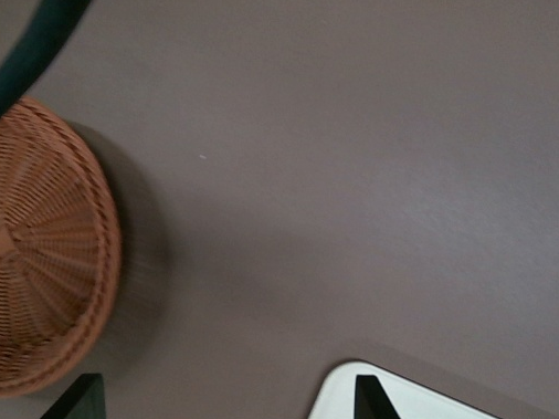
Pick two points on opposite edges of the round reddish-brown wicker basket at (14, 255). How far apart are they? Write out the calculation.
Actual size ≈ 26.7 cm
Edge pixels: (14, 105), (14, 395)
Size in pixels = 395 − 105 = 290 px
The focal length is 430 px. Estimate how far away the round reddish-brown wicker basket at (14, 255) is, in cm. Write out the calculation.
Distance = focal length × actual size / size in pixels = 430 × 26.7 / 290 = 39.6 cm
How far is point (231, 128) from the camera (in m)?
0.407
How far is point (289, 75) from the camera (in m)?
0.396
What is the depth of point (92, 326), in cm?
38.0
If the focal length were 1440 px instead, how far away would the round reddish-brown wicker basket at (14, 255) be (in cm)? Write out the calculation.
Distance = focal length × actual size / size in pixels = 1440 × 26.7 / 290 = 132.6 cm
